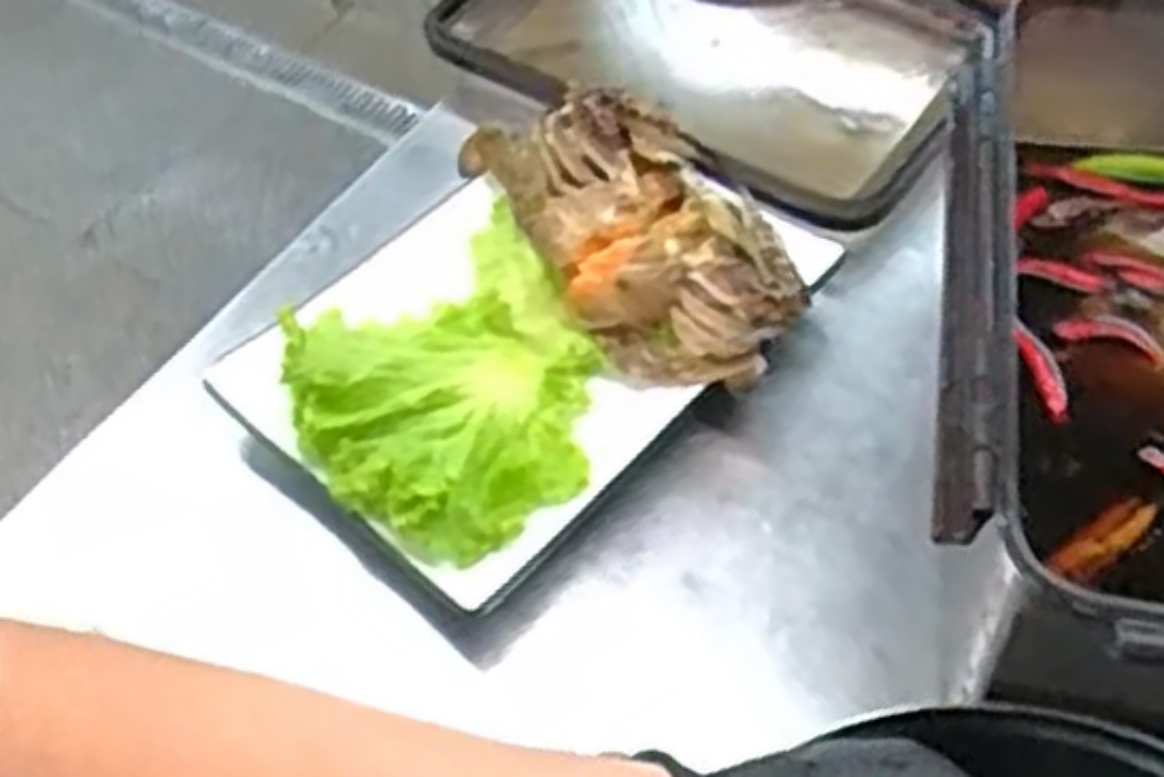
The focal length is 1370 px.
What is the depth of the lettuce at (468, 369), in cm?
60.1
